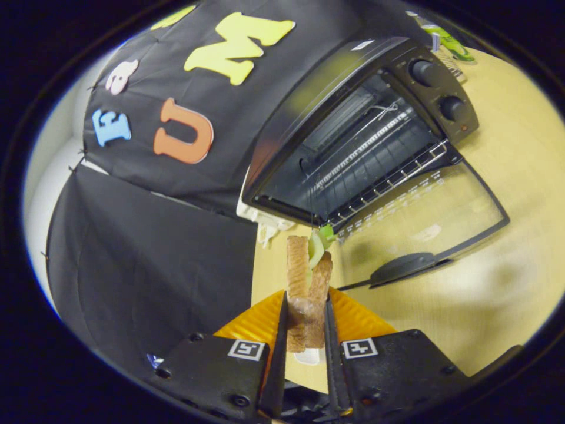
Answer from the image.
The sandwich located at column 307, row 288 sits 4.6 inches from the camera.
Along the camera's viewing axis, the oven door located at column 436, row 212 is 7.7 inches out.
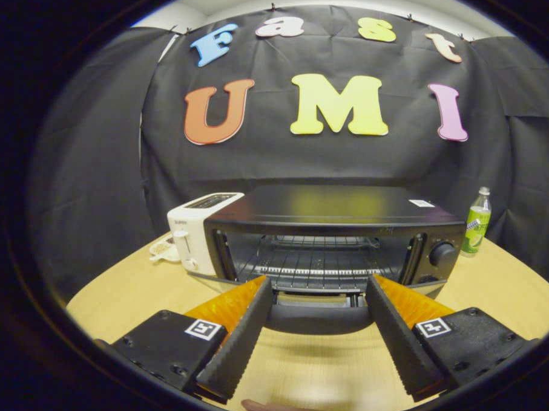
The green bottle located at column 477, row 224 sits 10.2 inches from the camera.
Along the camera's viewing axis, the white toaster located at column 195, row 231 is 14.1 inches out.
